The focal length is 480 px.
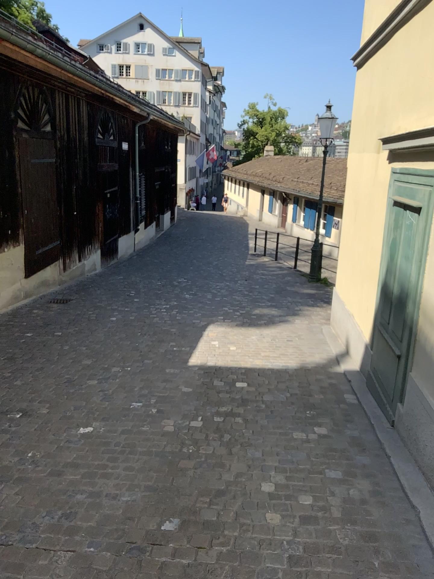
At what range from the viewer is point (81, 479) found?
2.84 metres

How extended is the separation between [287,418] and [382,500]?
1172 mm

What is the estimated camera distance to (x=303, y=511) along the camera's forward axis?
2551 millimetres

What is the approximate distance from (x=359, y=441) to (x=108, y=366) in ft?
8.70

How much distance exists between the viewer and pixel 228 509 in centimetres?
257

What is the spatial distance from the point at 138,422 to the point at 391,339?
80.3 inches

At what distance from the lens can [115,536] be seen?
91.9 inches

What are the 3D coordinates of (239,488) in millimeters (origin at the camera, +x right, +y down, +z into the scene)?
(124, 1146, 2762)

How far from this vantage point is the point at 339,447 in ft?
10.7

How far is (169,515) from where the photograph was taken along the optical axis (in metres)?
2.50

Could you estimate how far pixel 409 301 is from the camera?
3.34m

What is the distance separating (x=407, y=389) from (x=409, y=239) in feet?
3.47

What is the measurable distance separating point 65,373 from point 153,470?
83.4 inches

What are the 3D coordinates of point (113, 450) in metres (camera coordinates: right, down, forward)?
(-0.70, 1.08, 3.21)

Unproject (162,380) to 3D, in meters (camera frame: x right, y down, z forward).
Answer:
(-0.53, 0.88, 4.63)

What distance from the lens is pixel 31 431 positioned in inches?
138

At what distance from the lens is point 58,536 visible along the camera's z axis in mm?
2334
